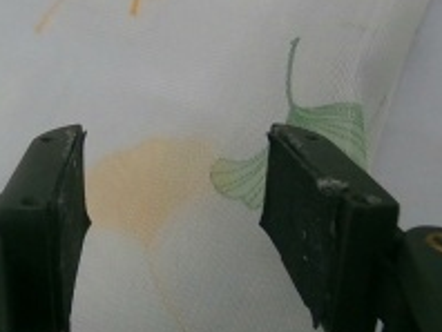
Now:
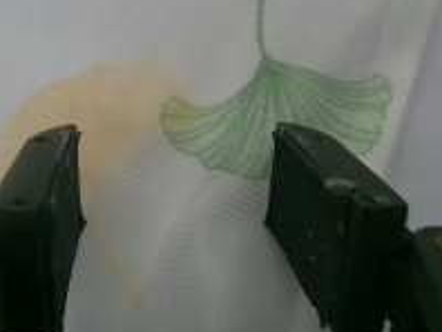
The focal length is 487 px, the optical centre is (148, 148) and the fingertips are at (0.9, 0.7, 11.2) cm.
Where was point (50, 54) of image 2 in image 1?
[113, 127]
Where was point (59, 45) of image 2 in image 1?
[120, 120]
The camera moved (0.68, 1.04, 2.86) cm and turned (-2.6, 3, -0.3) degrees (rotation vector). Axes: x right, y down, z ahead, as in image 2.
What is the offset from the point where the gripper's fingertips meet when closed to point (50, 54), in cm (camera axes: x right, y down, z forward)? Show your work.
Same point in image 1: (113, 127)
Lens distortion: small
With the camera's turn undone = (113, 127) rotated by (2.6, -3, 0.3) degrees = (87, 104)
Shift in y = 104 − 54 = 50 px
Pixels from centre = 104 − 148 = -44 px
Depth = (focal length × move down − pixels from centre × move ahead) ÷ shift = (487 × 1.04 − (-44) × 2.86) ÷ 50 = (506.48 − (-125.84)) ÷ 50 = 632.32 ÷ 50 = 12.6 cm
Right of the camera = (x − centre x) × depth ÷ focal length = (50 − 148) × 12.6 ÷ 487 = -2.5 cm
Down from the camera = (y − centre y) × depth ÷ focal length = (54 − 148) × 12.6 ÷ 487 = -2.4 cm
Offset = (right, down, depth) − fingertips = (-2.5, -2.4, 12.6) − (0.9, 0.7, 11.2) = (-3.4, -3.1, 1.4) cm
Would closing now pinch that exact spot? no
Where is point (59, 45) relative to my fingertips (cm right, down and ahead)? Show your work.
Same point in image 1: (120, 120)
Lens distortion: small
With the camera's turn undone = (120, 120) rotated by (2.6, -3, 0.3) degrees = (94, 97)
Shift in y = 97 − 45 = 52 px
Pixels from centre = 97 − 148 = -51 px
Depth = (focal length × move down − pixels from centre × move ahead) ÷ shift = (487 × 1.04 − (-51) × 2.86) ÷ 52 = (506.48 − (-145.86)) ÷ 52 = 652.34 ÷ 52 = 12.5 cm
Right of the camera = (x − centre x) × depth ÷ focal length = (59 − 148) × 12.5 ÷ 487 = -2.3 cm
Down from the camera = (y − centre y) × depth ÷ focal length = (45 − 148) × 12.5 ÷ 487 = -2.6 cm
Offset = (right, down, depth) − fingertips = (-2.3, -2.6, 12.5) − (0.9, 0.7, 11.2) = (-3.2, -3.3, 1.3) cm
Would closing now pinch that exact spot? no
